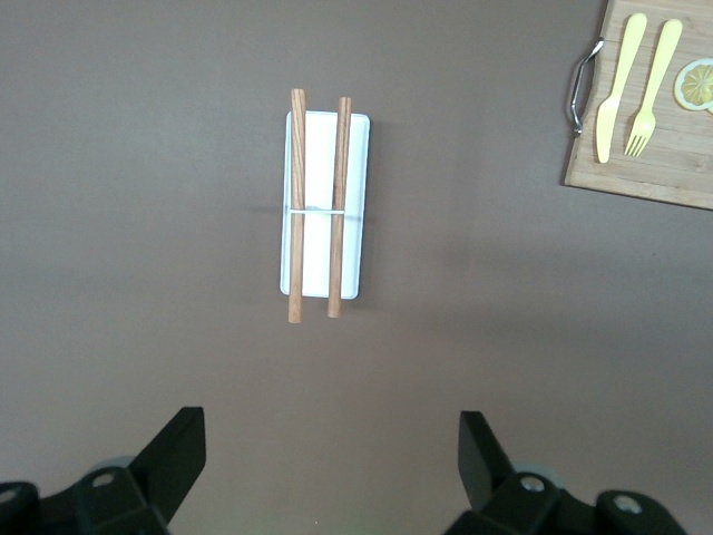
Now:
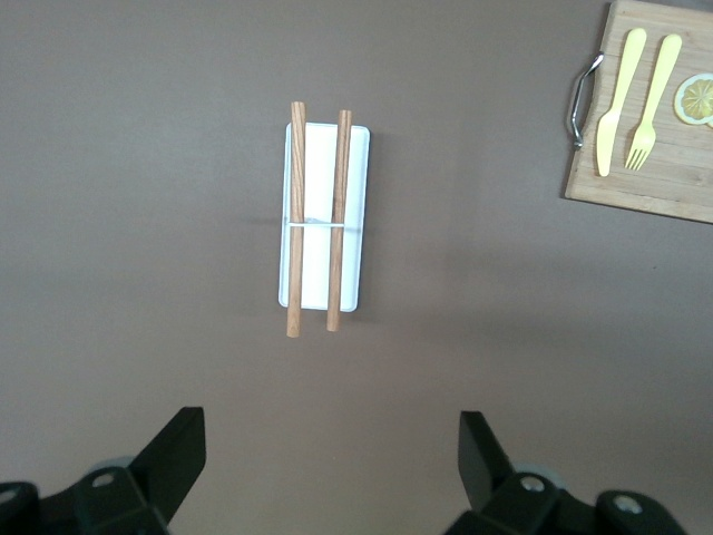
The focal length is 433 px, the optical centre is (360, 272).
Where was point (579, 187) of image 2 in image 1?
[579, 174]
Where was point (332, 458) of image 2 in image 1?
[334, 444]
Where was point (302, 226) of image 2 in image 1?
[303, 213]
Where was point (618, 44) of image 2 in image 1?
[619, 29]
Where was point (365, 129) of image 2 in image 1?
[365, 117]
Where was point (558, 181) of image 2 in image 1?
[558, 168]
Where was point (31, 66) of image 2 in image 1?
[32, 55]
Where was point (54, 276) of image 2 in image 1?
[57, 266]
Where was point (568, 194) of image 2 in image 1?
[568, 181]
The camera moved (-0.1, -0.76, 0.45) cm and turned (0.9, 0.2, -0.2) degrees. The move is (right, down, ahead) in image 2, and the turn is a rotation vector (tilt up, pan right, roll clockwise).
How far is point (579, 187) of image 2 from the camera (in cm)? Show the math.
Same point in image 1: (579, 174)
Lens distortion: small
With the camera's turn undone = (579, 174) rotated by (-0.9, -0.2, 0.2) degrees = (577, 182)
Disparity in y = 182 - 187 = -5 px, too small to triangulate
Depth by eye ≈ 55.1 cm
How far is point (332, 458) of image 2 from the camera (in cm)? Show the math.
Same point in image 1: (334, 444)
Lens distortion: small
With the camera's turn undone = (334, 444) rotated by (-0.9, -0.2, 0.2) degrees = (332, 452)
Disparity in y = 452 - 458 = -6 px, too small to triangulate
Depth by eye ≈ 62.7 cm
